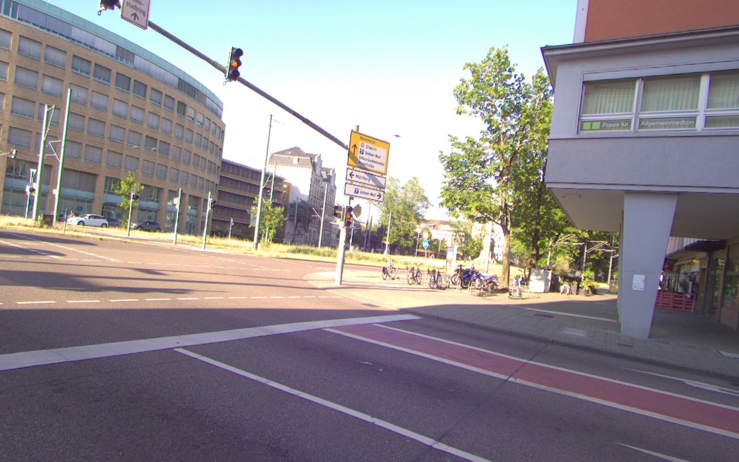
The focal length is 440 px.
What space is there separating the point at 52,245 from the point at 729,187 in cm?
2221

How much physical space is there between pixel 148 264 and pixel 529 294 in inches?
868

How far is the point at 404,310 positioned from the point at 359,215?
6.06 metres

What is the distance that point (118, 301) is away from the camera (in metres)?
7.75

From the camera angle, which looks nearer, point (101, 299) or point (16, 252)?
point (101, 299)

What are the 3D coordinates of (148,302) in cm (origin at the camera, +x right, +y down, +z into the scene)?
(-418, 130, 810)

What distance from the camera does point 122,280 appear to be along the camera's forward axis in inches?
411

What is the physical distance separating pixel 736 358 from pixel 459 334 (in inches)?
272

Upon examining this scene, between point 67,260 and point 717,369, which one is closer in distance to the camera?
point 717,369

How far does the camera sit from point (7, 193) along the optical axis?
52.0 m

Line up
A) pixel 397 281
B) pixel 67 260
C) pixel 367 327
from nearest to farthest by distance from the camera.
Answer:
1. pixel 367 327
2. pixel 67 260
3. pixel 397 281

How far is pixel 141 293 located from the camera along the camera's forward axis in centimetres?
898

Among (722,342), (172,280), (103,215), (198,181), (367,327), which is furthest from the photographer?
(198,181)

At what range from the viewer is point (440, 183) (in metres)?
28.5

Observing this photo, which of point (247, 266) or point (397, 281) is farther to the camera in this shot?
point (397, 281)

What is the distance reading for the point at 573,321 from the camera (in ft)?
48.9

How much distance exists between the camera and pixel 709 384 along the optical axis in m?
8.35

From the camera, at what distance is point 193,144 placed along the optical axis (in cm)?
7599

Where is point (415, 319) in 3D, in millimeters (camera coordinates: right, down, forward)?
(1228, 2295, 11630)

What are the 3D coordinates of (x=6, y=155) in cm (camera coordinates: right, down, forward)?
(-4321, -863, 5137)

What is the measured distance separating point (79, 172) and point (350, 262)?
43.4 meters

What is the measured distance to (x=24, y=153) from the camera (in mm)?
52524

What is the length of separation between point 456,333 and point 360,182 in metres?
8.88
